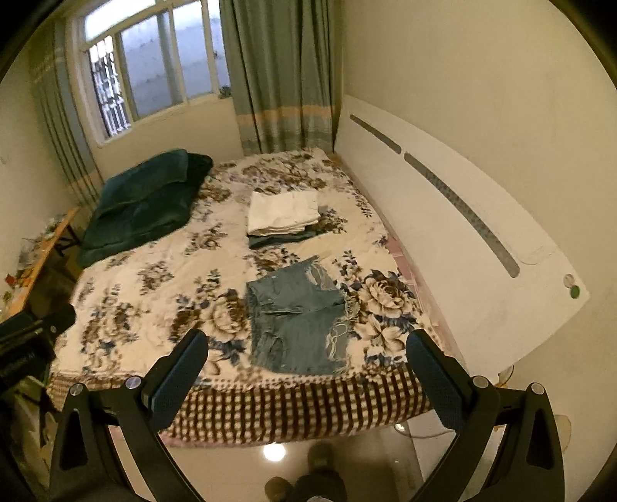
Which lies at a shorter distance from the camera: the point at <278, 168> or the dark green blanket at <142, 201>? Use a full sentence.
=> Weighing the point at <278, 168> against the dark green blanket at <142, 201> for camera distance, the nearer is the dark green blanket at <142, 201>.
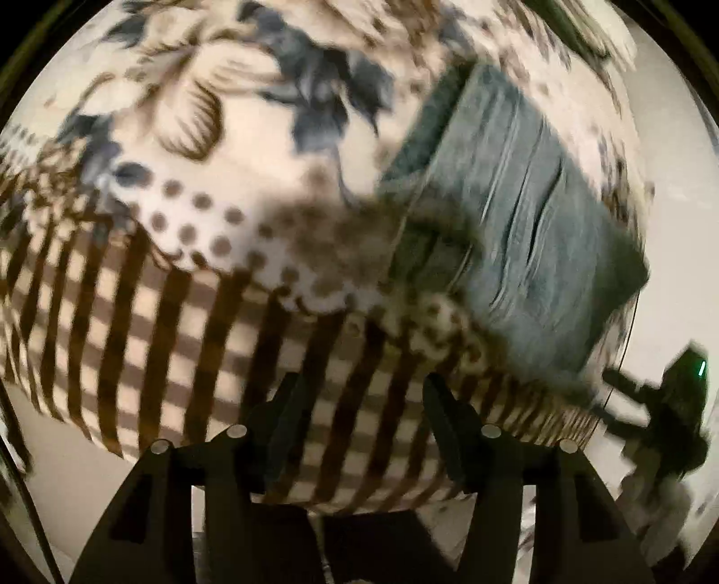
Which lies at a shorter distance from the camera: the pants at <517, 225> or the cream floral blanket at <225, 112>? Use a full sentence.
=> Weighing the pants at <517, 225> against the cream floral blanket at <225, 112> for camera distance, the nearer is the cream floral blanket.
